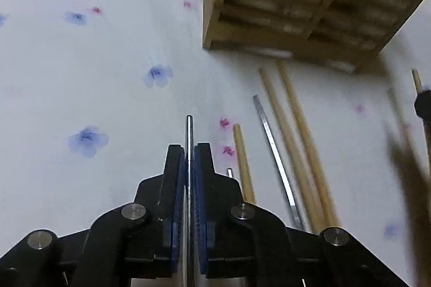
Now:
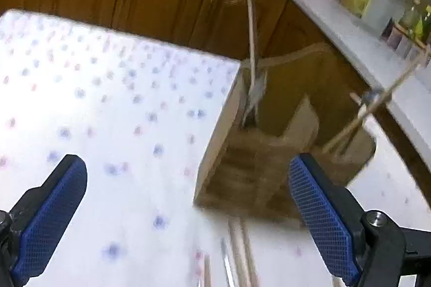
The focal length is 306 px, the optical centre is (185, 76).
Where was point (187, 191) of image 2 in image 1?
[192, 29]
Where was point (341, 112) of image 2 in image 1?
out of view
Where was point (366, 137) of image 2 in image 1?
out of view
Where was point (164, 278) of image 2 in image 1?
hidden
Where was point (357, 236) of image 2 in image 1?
on the gripper
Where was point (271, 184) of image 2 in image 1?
out of view
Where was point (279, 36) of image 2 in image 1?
out of view
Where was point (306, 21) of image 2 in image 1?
out of view
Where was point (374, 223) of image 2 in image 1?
on the gripper
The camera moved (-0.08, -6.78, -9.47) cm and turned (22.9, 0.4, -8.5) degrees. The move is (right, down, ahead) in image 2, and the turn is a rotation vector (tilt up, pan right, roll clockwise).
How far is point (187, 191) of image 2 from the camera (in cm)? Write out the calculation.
In image 1: (192, 29)
Lens distortion: too large to triangulate
Depth ≈ 30.9 cm
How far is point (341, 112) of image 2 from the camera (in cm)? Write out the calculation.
In image 1: out of view, so can't triangulate
Depth ≈ 28.6 cm
